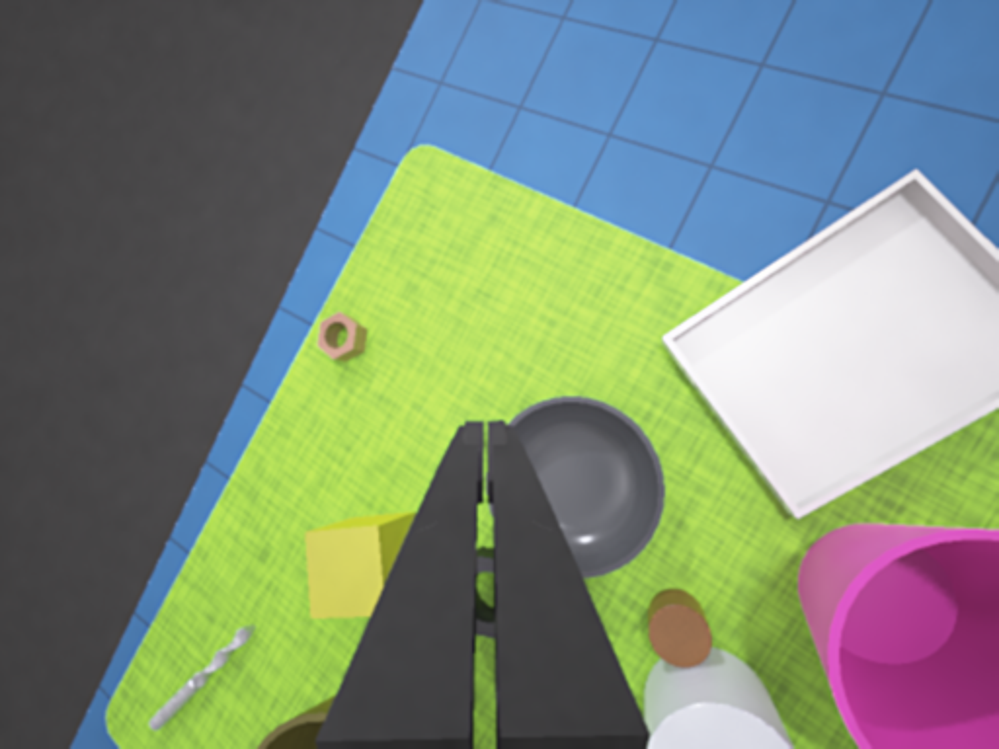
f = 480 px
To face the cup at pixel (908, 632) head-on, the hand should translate 181 mm right and 119 mm down.
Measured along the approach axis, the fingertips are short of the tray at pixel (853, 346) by 91 mm.
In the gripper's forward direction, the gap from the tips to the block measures 63 mm.
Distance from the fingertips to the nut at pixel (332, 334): 202 mm.
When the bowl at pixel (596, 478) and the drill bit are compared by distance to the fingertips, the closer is the bowl.
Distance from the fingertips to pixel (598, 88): 239 mm.
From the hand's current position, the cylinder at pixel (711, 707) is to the right.
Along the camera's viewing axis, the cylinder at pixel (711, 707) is 185 mm out.
